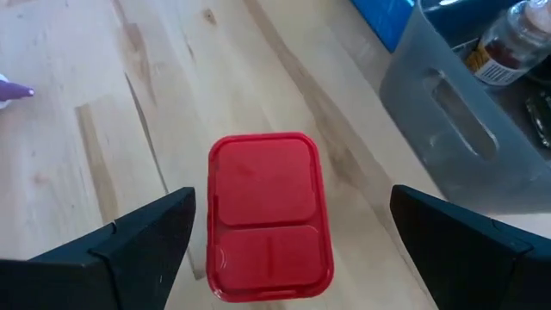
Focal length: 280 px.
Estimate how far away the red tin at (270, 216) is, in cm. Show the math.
True span ≈ 4.6 cm
Opposite edges: (207, 220), (326, 213)
Span in pixels = √((326 - 207)² + (220 - 213)²) = 119 px
Depth = focal length × true span / span in pixels = 280 × 4.6 / 119 = 10.8 cm
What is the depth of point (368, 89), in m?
0.22
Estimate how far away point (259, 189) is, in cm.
11.2
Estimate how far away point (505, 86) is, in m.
0.22
